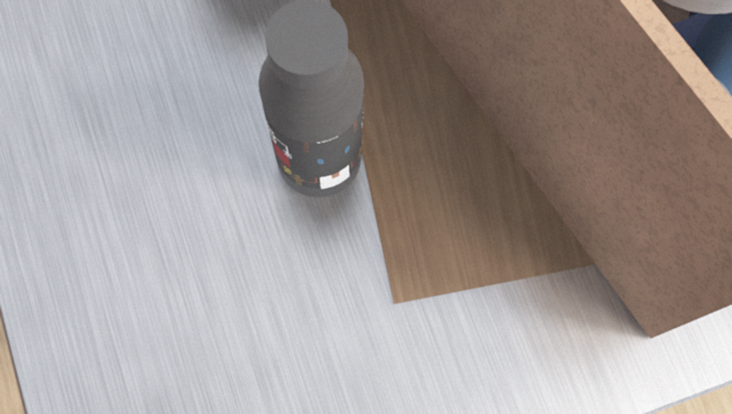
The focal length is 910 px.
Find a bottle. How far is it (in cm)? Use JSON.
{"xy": [312, 98], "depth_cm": 34.6}
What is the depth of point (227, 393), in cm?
42.5
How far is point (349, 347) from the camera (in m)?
0.43
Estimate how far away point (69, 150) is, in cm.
45.7
